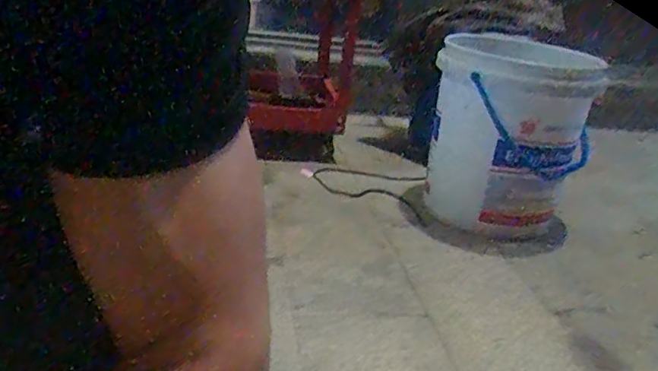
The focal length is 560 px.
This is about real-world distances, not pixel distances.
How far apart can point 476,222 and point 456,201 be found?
0.208 feet

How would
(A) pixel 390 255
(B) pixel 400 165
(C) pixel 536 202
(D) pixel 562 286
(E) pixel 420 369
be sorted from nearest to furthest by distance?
(E) pixel 420 369 < (D) pixel 562 286 < (A) pixel 390 255 < (C) pixel 536 202 < (B) pixel 400 165

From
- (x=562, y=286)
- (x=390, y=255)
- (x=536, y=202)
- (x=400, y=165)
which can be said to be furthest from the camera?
(x=400, y=165)

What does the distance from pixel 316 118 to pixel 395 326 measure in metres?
0.676

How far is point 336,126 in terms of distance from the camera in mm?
1297

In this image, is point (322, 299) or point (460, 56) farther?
point (460, 56)

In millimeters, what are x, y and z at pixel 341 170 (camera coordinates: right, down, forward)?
(28, -33, 1253)

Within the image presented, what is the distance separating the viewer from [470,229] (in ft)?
3.774

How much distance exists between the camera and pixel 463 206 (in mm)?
1136

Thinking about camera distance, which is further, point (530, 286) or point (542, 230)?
point (542, 230)

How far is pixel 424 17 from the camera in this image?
1.255 metres

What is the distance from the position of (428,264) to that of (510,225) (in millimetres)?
229

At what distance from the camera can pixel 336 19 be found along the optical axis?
138.0 centimetres

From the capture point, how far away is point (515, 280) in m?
0.903

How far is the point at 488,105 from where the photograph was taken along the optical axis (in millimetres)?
950

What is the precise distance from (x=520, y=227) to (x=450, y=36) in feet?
1.238

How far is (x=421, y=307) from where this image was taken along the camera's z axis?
2.763ft

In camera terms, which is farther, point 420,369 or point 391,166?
point 391,166

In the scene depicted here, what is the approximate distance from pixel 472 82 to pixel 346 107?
1.435 feet

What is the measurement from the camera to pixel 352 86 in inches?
53.27

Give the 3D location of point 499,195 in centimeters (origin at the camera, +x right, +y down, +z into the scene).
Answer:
(32.2, 1.8, 105.2)

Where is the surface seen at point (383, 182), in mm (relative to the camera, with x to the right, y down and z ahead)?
(116, -7, 1187)

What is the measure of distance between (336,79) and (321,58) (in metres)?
0.089
